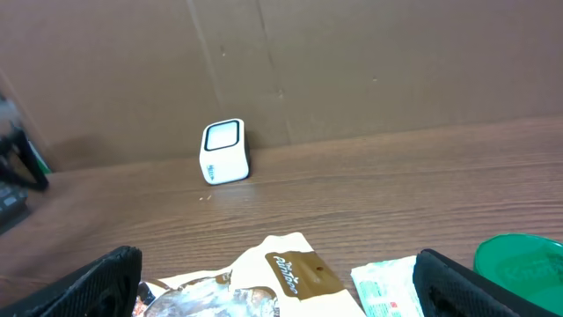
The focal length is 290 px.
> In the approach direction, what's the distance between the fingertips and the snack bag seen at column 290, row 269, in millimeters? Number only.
150
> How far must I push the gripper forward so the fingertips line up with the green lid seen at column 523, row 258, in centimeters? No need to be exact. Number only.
7
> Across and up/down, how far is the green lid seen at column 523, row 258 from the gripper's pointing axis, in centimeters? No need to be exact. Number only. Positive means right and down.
16, 7
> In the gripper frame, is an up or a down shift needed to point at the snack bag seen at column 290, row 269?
down
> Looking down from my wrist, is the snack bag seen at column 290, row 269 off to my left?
No.
